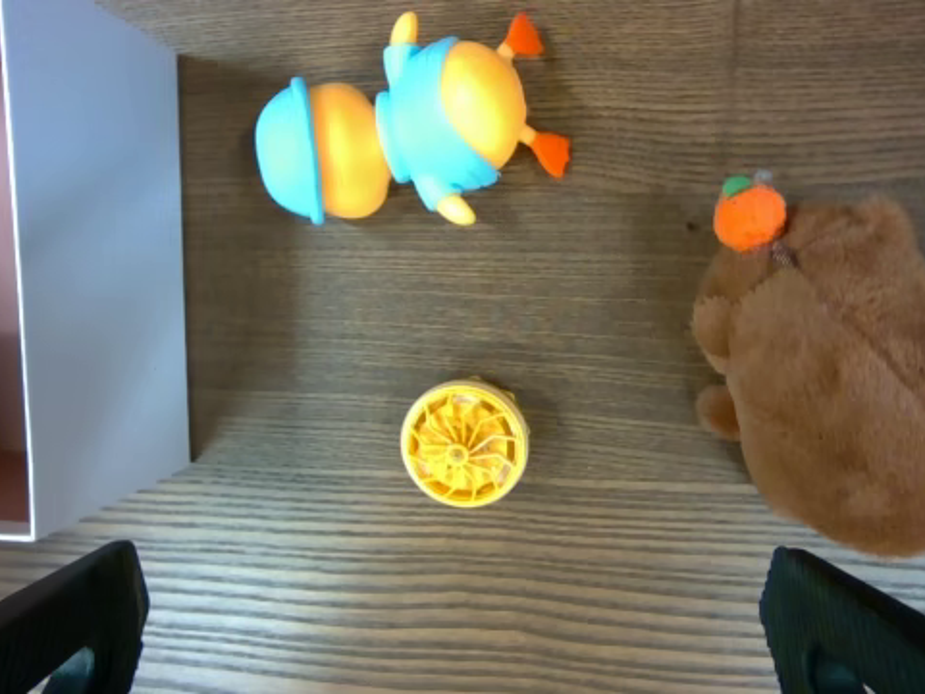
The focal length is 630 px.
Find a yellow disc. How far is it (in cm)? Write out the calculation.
Pixel: (467, 430)
Opposite edges: (401, 443), (527, 443)
Size in pixels = 527 - 401 = 126 px
Physical size ≈ 5.1 cm
Depth = focal length · physical size / size in pixels = 630 · 5.1 / 126 = 25.5 cm
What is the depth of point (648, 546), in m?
0.265
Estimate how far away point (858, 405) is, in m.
0.169
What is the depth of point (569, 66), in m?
0.252
